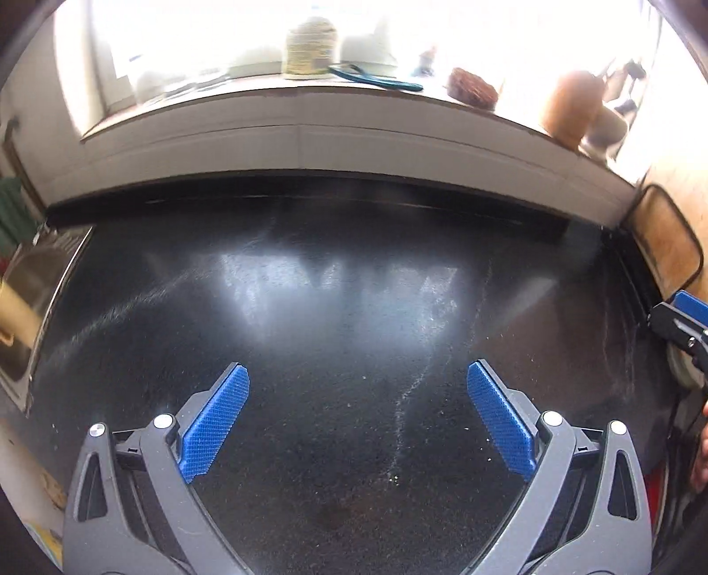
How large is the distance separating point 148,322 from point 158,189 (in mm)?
256

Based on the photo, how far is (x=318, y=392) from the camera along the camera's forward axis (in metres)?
0.243

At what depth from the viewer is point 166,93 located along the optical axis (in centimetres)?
25.8

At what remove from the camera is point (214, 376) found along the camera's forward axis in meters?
0.239

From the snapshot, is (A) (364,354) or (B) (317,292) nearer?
(A) (364,354)

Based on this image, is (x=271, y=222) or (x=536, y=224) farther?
(x=536, y=224)

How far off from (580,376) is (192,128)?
0.652 meters

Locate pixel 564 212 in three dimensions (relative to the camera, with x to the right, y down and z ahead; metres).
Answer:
(0.406, -0.143, 0.394)

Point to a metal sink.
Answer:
[31, 283]

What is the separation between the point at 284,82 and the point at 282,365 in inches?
13.74

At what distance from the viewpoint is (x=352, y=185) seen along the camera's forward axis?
0.380m

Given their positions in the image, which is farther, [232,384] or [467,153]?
[467,153]

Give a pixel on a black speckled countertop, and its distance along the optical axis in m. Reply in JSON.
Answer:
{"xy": [336, 310], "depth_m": 0.294}

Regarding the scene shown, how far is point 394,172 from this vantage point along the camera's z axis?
376 millimetres

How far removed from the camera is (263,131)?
0.317 metres

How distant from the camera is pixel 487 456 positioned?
0.211m

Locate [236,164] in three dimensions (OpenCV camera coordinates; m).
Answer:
(-0.181, -0.188, 0.358)

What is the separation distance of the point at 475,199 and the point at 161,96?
0.531 meters

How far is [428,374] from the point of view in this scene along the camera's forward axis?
0.852 ft
